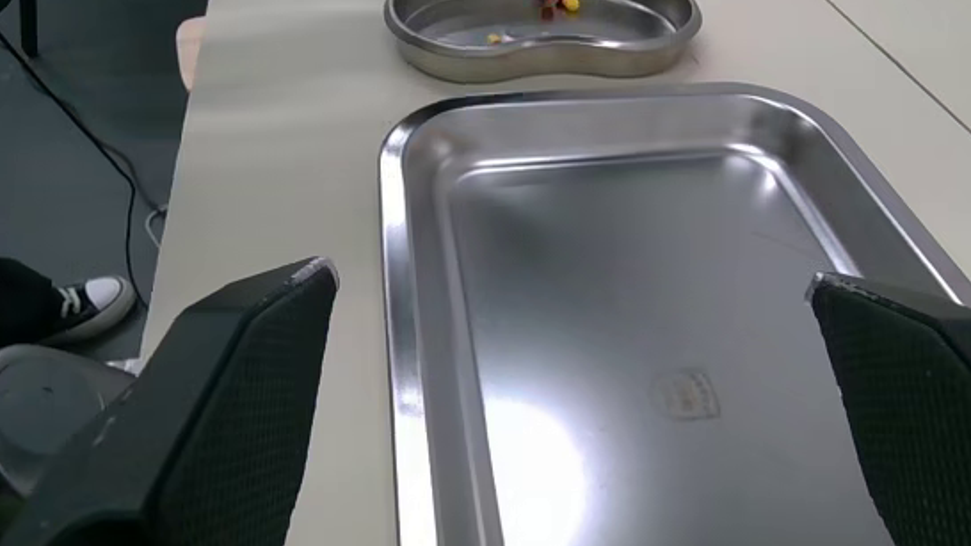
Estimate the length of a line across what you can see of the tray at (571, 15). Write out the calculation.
Physical span: about 17.3 cm
Edges: (387, 22), (699, 11)
Span in pixels = sqrt((699 - 387)^2 + (22 - 11)^2) = 312 px
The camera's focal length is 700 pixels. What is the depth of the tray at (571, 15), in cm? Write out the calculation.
Depth = focal length * physical span / span in pixels = 700 * 17.3 / 312 = 38.8 cm
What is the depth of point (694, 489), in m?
0.215
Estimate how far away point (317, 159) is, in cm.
32.1
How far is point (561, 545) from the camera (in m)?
0.202
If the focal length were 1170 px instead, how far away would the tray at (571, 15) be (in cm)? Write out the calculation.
Depth = focal length * physical span / span in pixels = 1170 * 17.3 / 312 = 64.9 cm
